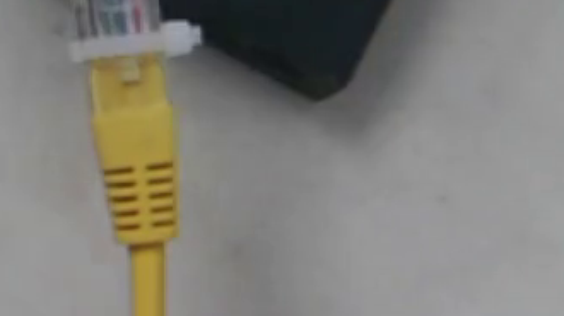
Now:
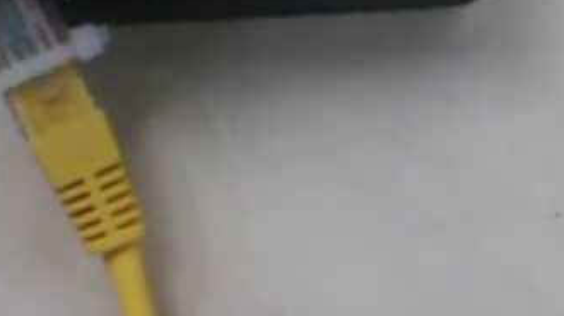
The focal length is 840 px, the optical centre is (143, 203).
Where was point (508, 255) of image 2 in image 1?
[401, 233]
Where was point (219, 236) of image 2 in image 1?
[196, 196]
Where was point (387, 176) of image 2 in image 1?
[322, 167]
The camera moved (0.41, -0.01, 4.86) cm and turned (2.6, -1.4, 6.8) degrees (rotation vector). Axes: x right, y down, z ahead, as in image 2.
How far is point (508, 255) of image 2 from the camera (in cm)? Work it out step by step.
Same point in image 1: (401, 233)
Lens distortion: small
Corrected for the turn = (401, 233) rotated by (-2.6, 1.4, -6.8) degrees = (428, 239)
Shift in x = 428 - 508 = -80 px
Pixels from centre = 428 - 143 = 285 px
Depth = (focal length * move right - pixels from centre * move ahead) / shift = (840 * 0.41 - 285 * 4.86) / (-80) = (344.4 - 1385.1) / (-80) = -1040.7 / (-80) = 13.0 cm
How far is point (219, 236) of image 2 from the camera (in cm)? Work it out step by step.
Same point in image 1: (196, 196)
Lens distortion: small
Corrected for the turn = (196, 196) rotated by (-2.6, 1.4, -6.8) degrees = (218, 227)
Shift in y = 227 - 236 = -9 px, too small to triangulate
Estimated depth ~ 12.9 cm
